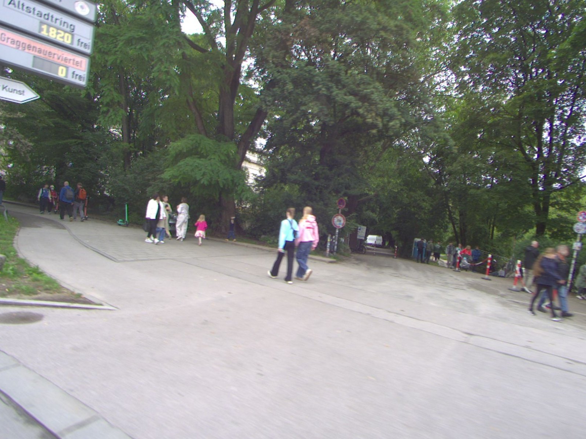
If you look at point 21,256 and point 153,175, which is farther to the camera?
point 153,175

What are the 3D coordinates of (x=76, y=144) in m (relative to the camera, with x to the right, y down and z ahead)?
(-16.25, -5.42, 27.86)

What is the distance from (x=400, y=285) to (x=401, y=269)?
13.3 ft

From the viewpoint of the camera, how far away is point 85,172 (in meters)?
22.4

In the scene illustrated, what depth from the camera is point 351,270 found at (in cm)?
1176

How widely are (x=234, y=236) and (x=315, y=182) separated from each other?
4.34 m

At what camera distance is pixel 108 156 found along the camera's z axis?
23319 mm

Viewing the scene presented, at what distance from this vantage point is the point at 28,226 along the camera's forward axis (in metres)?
13.6

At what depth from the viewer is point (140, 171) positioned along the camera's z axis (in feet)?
63.5

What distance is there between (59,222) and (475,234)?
35653mm

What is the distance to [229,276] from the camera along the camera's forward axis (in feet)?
26.9

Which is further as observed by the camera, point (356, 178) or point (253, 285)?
point (356, 178)

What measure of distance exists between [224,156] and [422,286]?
9.22 meters

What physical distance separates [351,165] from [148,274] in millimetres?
10792

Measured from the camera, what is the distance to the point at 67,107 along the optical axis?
85.7ft

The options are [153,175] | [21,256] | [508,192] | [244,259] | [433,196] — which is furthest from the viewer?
[433,196]

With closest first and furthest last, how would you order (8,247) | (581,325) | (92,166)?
1. (581,325)
2. (8,247)
3. (92,166)

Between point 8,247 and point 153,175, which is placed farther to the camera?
point 153,175

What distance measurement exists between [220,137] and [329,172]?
6.24m

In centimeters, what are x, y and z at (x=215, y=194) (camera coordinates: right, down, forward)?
(-322, -100, 1521)

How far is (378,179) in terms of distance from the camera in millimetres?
29364

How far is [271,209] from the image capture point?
60.8 ft

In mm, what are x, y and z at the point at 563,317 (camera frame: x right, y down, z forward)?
(5651, 1978, 7325)
